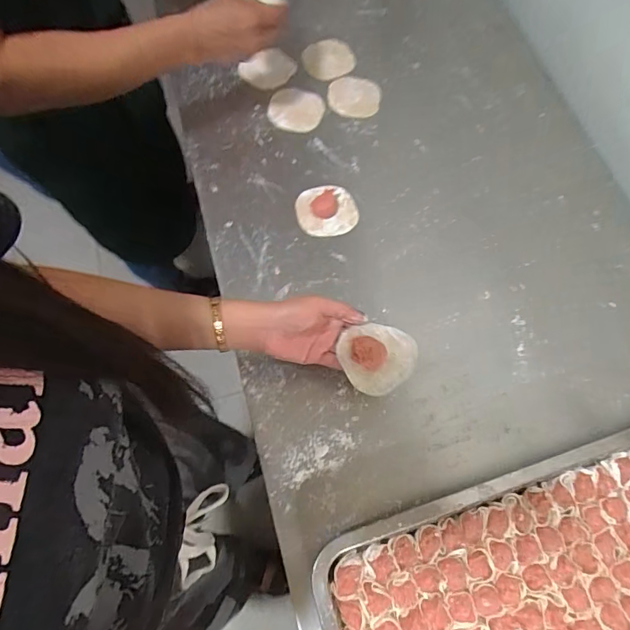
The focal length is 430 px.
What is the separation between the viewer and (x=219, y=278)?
581mm

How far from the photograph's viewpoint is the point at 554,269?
0.562m

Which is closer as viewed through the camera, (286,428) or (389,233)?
(286,428)

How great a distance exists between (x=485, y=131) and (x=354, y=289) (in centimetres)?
33.5

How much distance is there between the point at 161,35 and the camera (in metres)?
0.501

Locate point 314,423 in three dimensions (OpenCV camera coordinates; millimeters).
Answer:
(1, 128, 504)

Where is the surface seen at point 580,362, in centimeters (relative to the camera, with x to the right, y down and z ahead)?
(33.8, 6.0, 52.3)

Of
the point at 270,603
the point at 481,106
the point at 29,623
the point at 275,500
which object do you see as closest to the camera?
the point at 29,623

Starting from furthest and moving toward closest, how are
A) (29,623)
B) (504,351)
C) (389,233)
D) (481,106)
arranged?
(481,106) → (389,233) → (504,351) → (29,623)

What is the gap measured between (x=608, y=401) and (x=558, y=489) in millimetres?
140

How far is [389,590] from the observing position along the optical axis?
0.410 m

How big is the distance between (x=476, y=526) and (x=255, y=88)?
70.7cm

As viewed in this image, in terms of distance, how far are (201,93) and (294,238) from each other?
292mm

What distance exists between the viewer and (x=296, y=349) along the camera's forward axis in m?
0.457

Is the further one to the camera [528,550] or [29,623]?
[528,550]

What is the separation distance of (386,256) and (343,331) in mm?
164

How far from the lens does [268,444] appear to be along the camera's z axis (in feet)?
1.623

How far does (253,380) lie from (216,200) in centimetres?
27.5

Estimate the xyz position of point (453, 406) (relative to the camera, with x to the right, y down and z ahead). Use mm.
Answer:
(168, 111, 506)

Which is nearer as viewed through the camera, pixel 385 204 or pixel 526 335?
pixel 526 335

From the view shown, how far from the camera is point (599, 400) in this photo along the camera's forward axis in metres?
0.500

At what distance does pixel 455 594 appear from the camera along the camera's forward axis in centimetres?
40.6

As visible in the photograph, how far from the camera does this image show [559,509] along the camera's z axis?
433mm
